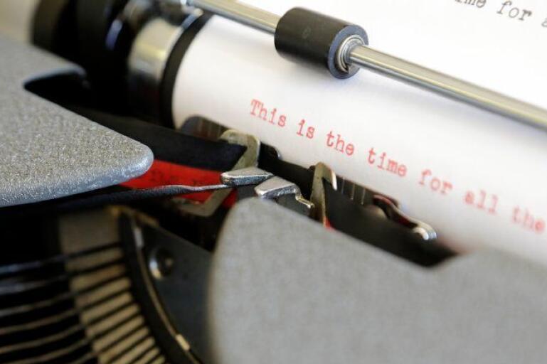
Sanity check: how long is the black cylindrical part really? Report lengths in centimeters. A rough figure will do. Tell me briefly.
Measured end to end, the black cylindrical part is approximately 2cm.

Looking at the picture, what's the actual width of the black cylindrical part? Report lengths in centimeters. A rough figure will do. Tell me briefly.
A gripper closing on the black cylindrical part needs an opening of about 1cm.

